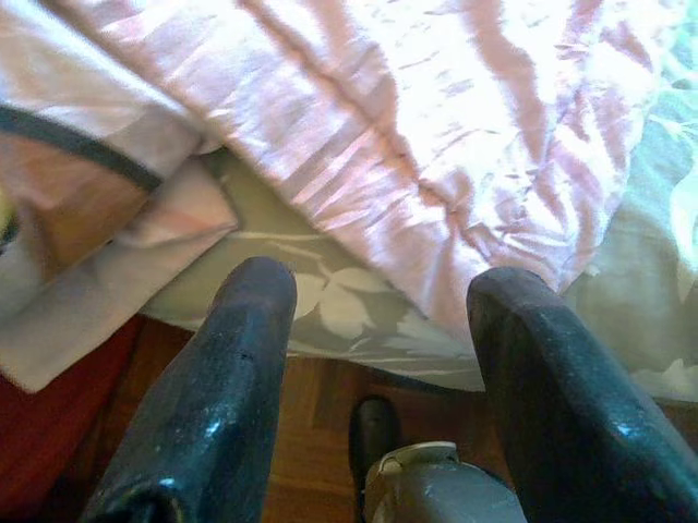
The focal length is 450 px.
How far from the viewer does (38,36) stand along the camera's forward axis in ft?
0.541

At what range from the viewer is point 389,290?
0.252 m

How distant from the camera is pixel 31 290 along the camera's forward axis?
197 millimetres

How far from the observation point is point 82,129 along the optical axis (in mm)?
174

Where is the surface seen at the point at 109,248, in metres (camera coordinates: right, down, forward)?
(-0.123, -0.007, 0.223)

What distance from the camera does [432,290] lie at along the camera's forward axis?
0.231m

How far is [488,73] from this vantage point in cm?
22.7

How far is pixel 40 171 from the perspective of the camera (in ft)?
0.565

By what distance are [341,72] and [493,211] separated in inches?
4.01

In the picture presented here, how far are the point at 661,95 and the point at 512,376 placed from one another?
0.838 ft

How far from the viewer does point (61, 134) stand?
172 millimetres

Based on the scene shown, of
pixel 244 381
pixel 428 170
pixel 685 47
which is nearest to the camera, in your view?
pixel 244 381

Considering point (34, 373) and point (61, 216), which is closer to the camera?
point (61, 216)

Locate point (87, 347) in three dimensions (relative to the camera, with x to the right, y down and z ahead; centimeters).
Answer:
(-15.9, 5.1, 26.3)

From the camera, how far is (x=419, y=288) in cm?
23.2

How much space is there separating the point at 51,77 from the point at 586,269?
0.271 meters

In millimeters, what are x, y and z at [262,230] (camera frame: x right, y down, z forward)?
(-49, -17, 242)

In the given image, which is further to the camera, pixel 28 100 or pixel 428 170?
pixel 428 170

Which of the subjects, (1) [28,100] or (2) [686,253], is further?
(2) [686,253]

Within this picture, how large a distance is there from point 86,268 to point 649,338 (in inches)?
12.69

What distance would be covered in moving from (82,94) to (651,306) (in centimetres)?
30.6

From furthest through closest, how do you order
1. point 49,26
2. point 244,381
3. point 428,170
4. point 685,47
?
point 685,47 > point 428,170 > point 49,26 > point 244,381

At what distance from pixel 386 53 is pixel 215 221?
120 mm
